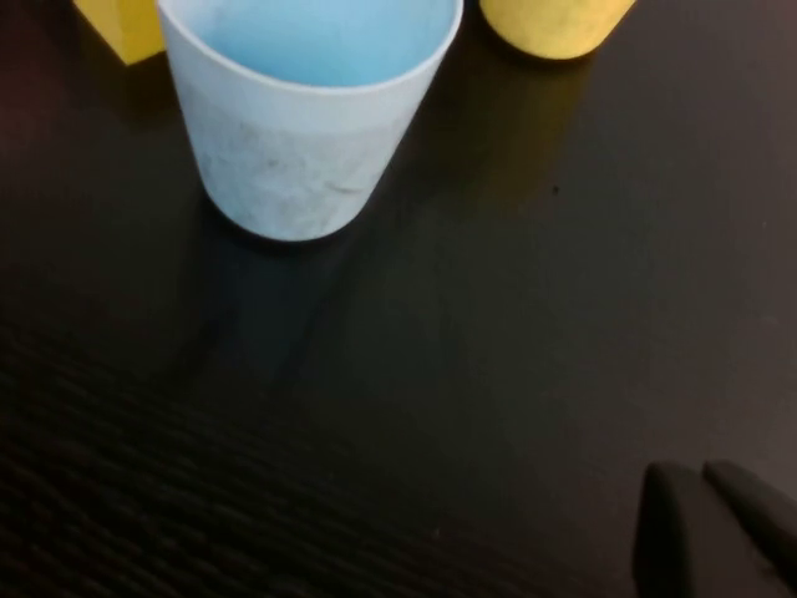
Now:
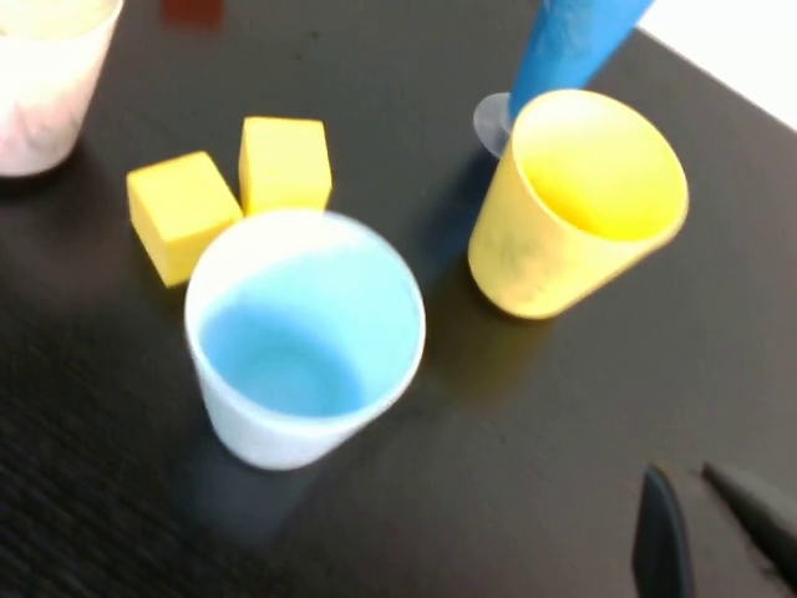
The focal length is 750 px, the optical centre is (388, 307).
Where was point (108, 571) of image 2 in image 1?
[120, 375]
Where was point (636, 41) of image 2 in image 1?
out of view
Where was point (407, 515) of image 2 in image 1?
[465, 278]
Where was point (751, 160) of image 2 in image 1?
out of view
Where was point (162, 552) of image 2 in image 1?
[182, 348]
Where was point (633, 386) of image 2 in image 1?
[693, 120]
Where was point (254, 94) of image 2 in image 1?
out of view
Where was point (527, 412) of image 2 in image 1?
[580, 158]
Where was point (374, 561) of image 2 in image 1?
[436, 330]
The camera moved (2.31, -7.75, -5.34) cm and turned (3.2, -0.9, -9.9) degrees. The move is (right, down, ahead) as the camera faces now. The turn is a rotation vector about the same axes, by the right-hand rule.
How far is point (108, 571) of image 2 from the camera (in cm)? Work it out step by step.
Same point in image 1: (120, 375)
Lens distortion: small
Corrected for the turn = (120, 375) rotated by (-3.2, 0.9, 9.9) degrees = (121, 371)
Shift in y = 371 − 571 = -200 px
Pixels from centre = 371 − 307 = 64 px
Depth = (focal length × move down − pixels from centre × move ahead) ÷ shift = (750 × (-7.75) − 64 × (-5.34)) ÷ (-200) = (-5812.5 − (-341.76)) ÷ (-200) = -5470.74 ÷ (-200) = 27.4 cm
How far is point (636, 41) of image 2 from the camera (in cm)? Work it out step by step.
Same point in image 1: out of view, so can't triangulate
Estimated depth ≈ 50.1 cm
